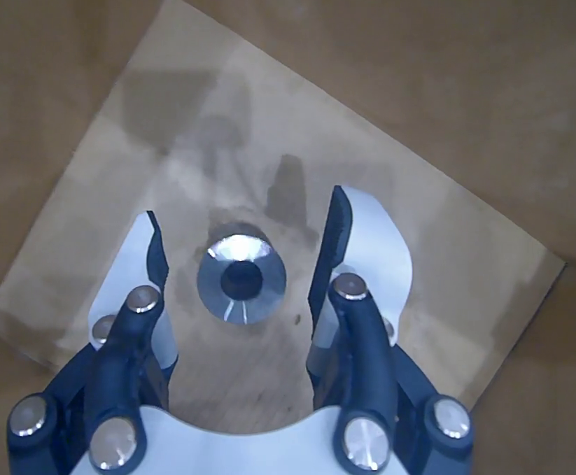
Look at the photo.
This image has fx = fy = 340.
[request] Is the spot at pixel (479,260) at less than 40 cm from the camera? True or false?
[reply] True.
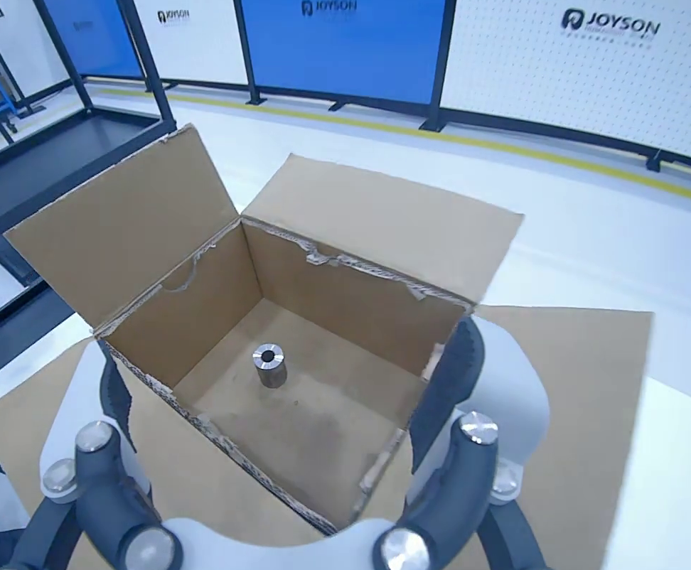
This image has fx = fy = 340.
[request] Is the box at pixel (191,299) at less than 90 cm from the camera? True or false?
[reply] True.
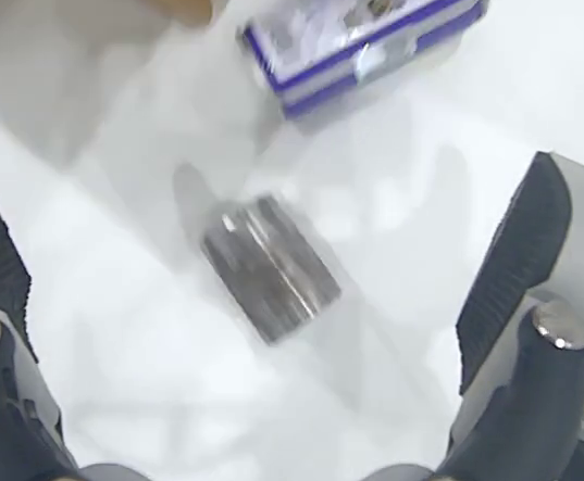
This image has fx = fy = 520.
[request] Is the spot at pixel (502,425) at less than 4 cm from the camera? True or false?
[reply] False.
